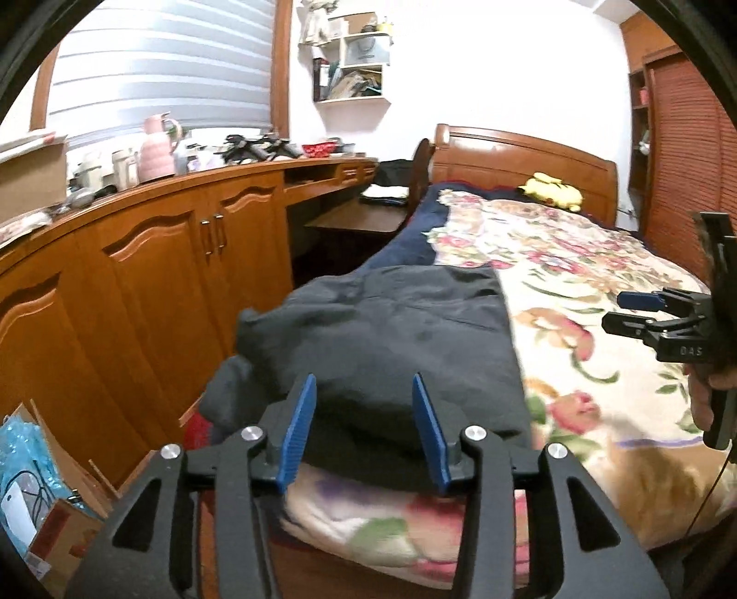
Question: Distance of the yellow plush toy at x=550, y=189 from the lens in cm?
Answer: In camera coordinates, the yellow plush toy at x=550, y=189 has a depth of 143.2 cm.

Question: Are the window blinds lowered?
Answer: Yes, they're lowered

Question: The floral blanket at x=576, y=258 or the desk shelf at x=359, y=217: which one is farther away from the camera?
Answer: Seen from the camera, of the floral blanket at x=576, y=258 and the desk shelf at x=359, y=217 the further one is the desk shelf.

Question: What distance separates the yellow plush toy at x=550, y=189 from the desk shelf at x=359, y=217 in cm?
Answer: The Euclidean distance from the yellow plush toy at x=550, y=189 to the desk shelf at x=359, y=217 measures 126.1 cm.

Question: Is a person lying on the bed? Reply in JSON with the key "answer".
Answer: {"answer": "no"}

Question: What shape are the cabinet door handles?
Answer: Slim vertical bars

